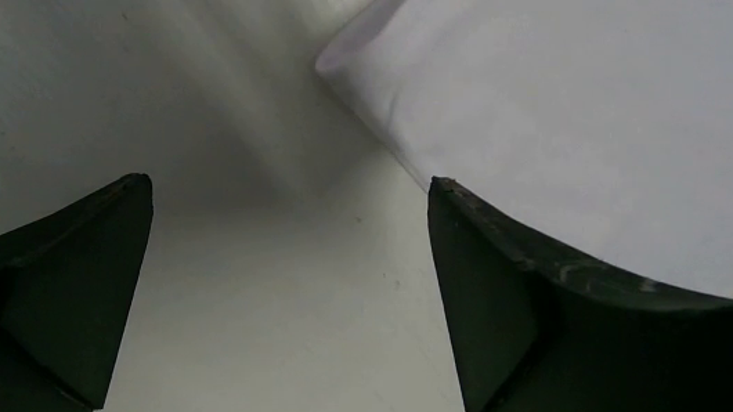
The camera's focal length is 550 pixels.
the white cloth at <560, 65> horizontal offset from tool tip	8 cm to the right
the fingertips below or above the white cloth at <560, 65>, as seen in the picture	below
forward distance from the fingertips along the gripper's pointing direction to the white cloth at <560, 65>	4 cm
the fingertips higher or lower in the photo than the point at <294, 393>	higher
